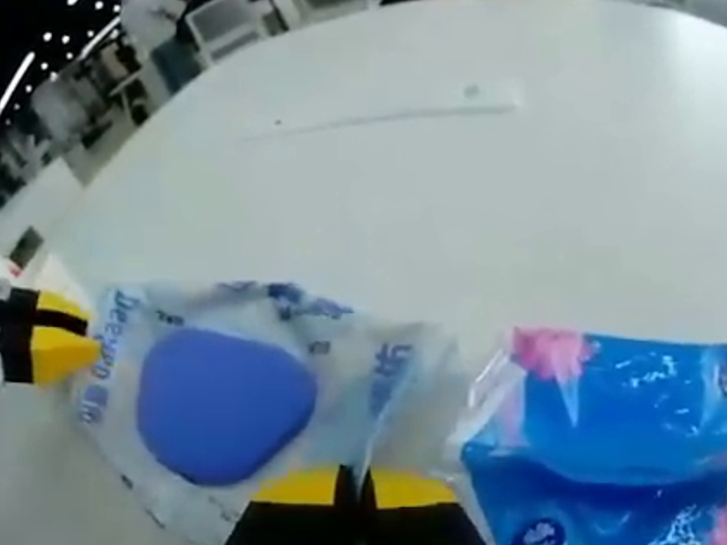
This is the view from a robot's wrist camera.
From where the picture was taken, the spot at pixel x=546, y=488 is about 8.1 centimeters away.
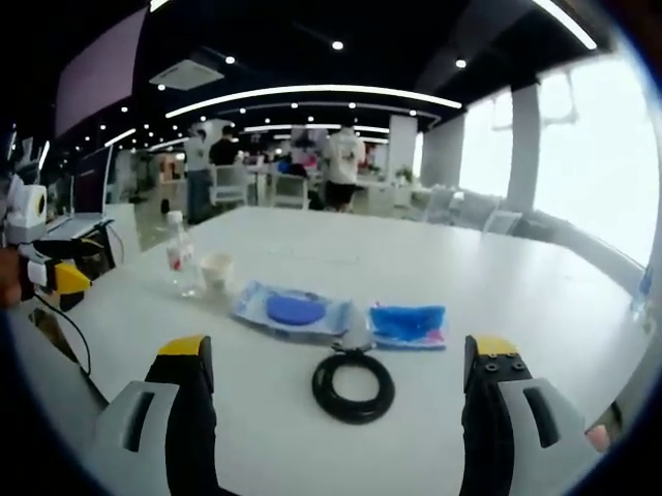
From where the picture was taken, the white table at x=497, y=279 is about 53.0 centimeters away.
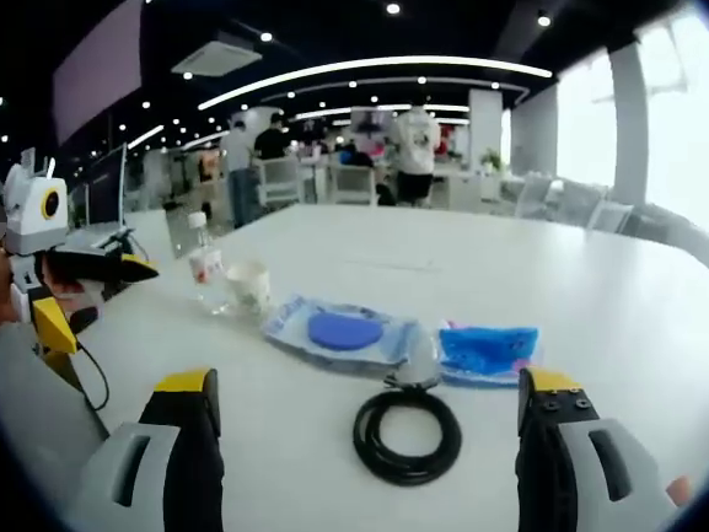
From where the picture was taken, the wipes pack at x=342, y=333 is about 34.8 centimeters away.
